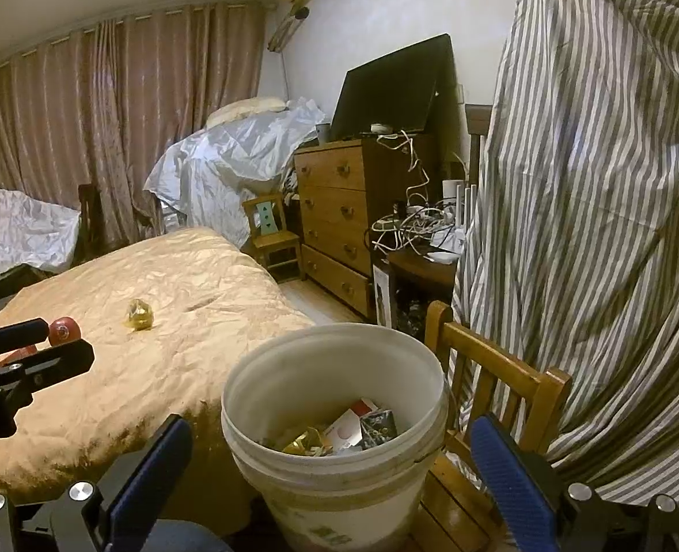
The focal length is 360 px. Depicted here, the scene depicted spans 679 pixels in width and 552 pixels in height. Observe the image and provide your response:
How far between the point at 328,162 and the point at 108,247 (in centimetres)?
193.4

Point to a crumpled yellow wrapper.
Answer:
(139,316)

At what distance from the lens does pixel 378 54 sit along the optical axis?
66.98 inches

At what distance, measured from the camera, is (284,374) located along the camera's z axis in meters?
0.471

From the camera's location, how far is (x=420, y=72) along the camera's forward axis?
1.386 meters

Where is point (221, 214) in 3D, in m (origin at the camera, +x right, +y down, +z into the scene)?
(-0.765, -0.412, 2.203)

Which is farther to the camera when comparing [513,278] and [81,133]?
[81,133]

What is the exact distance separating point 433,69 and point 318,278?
1.314 m

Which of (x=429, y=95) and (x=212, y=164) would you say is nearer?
(x=429, y=95)

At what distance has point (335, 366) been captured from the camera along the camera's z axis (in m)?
0.473

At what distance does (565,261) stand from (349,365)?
472mm

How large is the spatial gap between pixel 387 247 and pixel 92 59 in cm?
287.1

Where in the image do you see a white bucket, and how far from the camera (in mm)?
(245, 471), 302 mm

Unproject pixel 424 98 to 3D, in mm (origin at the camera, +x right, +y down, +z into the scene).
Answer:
(362, -765, 1346)

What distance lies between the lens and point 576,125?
533 mm

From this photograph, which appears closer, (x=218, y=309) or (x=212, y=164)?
(x=218, y=309)

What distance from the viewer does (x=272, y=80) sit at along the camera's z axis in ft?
9.309

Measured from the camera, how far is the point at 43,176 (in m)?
2.052

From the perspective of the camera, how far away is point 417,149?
1.369 meters

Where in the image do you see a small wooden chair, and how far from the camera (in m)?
(495, 356), 0.398 m
